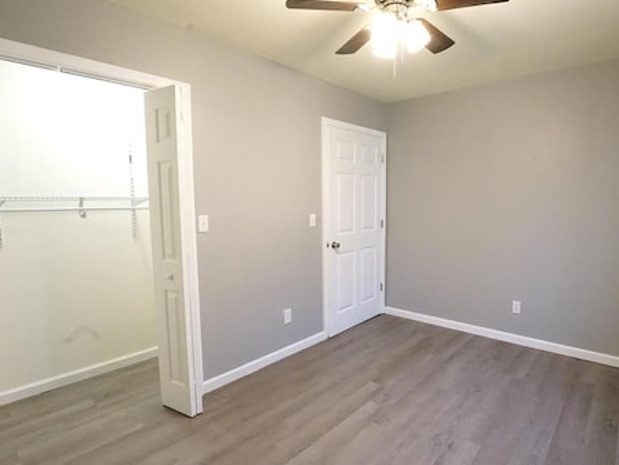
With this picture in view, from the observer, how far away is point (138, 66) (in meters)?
2.32

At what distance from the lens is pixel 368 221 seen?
13.2ft

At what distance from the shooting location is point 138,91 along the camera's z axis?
325 cm

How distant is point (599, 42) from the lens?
2321 millimetres

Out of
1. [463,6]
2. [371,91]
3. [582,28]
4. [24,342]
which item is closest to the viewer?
[463,6]

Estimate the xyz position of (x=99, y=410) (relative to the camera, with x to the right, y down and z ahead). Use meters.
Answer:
(-1.35, 1.16, 2.60)

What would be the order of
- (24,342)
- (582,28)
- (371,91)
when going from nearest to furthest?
(582,28) < (24,342) < (371,91)

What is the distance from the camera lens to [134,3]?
2.19m

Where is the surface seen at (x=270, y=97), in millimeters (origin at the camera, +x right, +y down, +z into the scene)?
(-291, -1075, 3004)

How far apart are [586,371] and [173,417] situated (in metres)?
3.06

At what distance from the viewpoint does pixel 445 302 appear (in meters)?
3.79

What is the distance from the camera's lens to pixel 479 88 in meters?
3.36

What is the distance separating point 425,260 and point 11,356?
11.5ft

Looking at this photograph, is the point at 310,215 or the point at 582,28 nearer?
the point at 582,28

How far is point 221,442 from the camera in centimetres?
219

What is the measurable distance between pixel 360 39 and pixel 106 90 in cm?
217

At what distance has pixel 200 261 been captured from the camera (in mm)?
2647

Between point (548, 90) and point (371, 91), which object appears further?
point (371, 91)

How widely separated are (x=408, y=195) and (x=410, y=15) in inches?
89.4

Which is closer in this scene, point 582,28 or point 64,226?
point 582,28

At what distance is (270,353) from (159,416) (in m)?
0.94

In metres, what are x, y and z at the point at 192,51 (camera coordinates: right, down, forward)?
(-0.75, -1.19, 2.54)

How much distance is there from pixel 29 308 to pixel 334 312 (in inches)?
93.8
